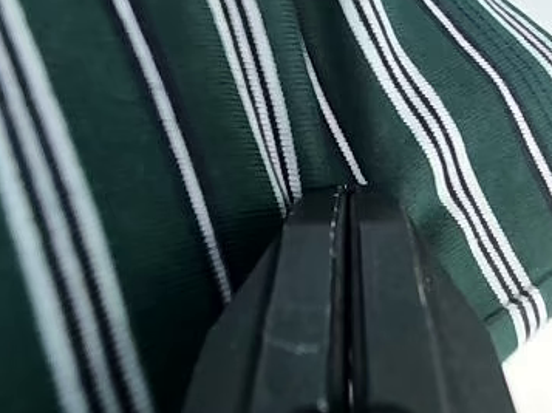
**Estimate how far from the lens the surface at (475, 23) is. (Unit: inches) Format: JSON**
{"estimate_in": 4.5}

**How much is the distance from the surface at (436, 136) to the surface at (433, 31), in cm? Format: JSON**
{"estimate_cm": 2.9}

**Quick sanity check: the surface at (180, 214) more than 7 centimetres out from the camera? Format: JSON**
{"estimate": true}

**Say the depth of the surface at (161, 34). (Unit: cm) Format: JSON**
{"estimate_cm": 9.2}

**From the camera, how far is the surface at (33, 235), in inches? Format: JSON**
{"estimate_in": 3.2}

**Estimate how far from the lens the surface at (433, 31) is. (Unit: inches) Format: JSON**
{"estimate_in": 4.3}

